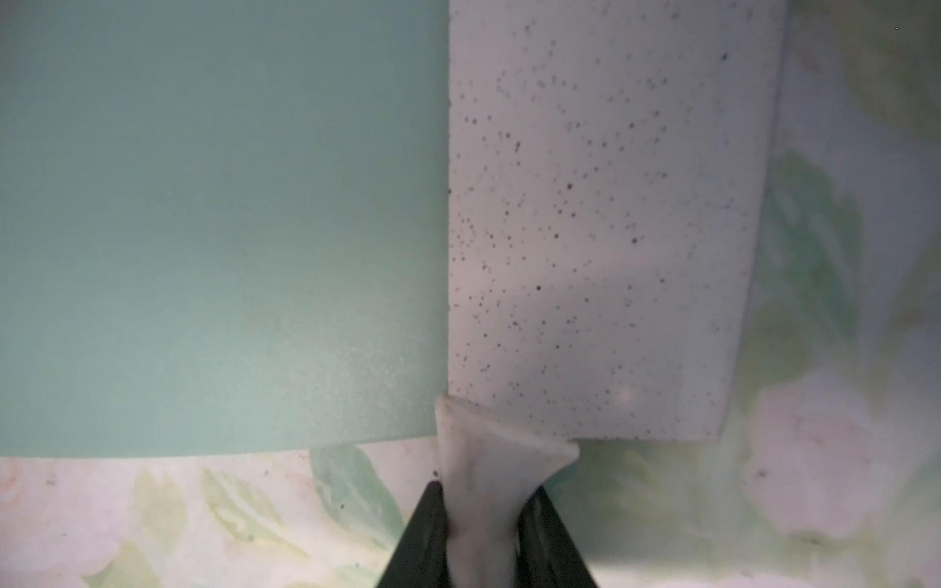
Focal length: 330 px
Question: Is the gap between the fingertips and the slim cream handle located at x=480, y=480 smaller than 1.1 in?
[A] No [B] Yes
Answer: B

